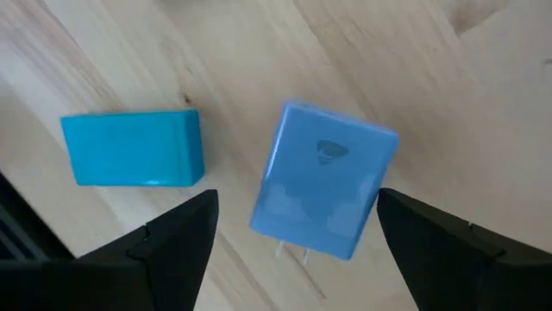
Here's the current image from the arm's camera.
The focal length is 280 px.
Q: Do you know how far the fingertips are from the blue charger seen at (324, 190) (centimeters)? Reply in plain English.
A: The straight-line distance between the gripper tips and the blue charger seen at (324, 190) is 1.1 cm.
